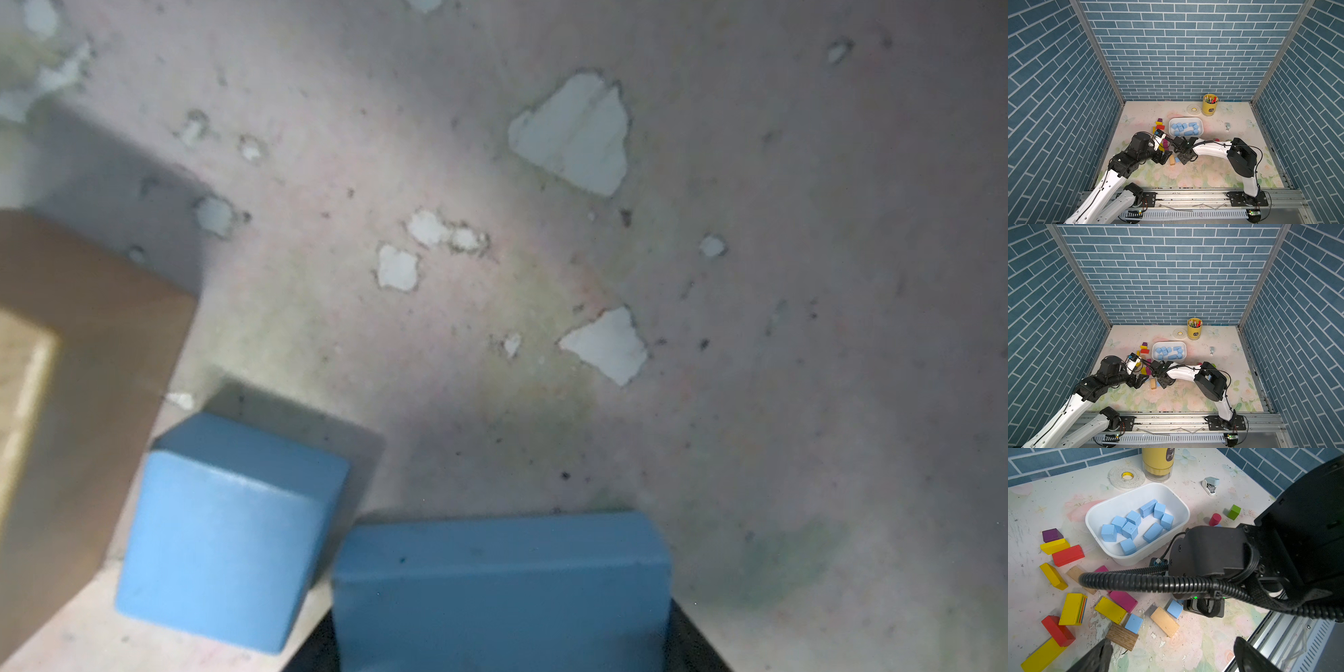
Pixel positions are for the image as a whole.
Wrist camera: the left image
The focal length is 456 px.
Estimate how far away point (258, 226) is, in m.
0.078
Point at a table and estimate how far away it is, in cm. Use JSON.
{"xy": [750, 252], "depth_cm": 8.6}
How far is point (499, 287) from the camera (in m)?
0.084
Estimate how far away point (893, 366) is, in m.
0.094
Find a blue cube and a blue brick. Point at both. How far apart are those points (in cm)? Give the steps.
Blue cube: at (233, 527), depth ≈ 7.5 cm
Blue brick: at (502, 590), depth ≈ 8.0 cm
Difference in the image plane ≈ 4.6 cm
Depth difference = 8.0 - 7.5 = 0.5 cm
Distance = √(difference in the image plane² + depth difference²) = √(4.6² + 0.5²) = 4.6 cm
